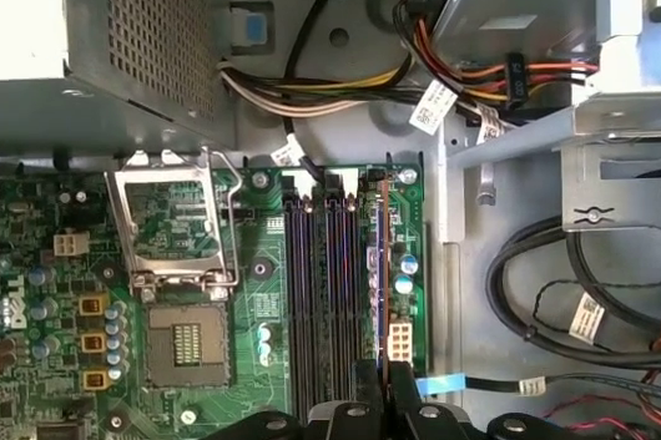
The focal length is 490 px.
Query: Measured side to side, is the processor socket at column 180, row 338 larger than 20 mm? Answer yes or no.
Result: Yes
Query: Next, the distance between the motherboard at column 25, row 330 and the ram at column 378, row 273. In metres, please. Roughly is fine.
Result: 0.18 m
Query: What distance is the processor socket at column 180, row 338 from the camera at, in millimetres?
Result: 243 mm
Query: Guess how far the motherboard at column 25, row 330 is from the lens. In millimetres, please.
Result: 243 mm
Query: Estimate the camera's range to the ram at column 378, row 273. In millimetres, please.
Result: 231 mm
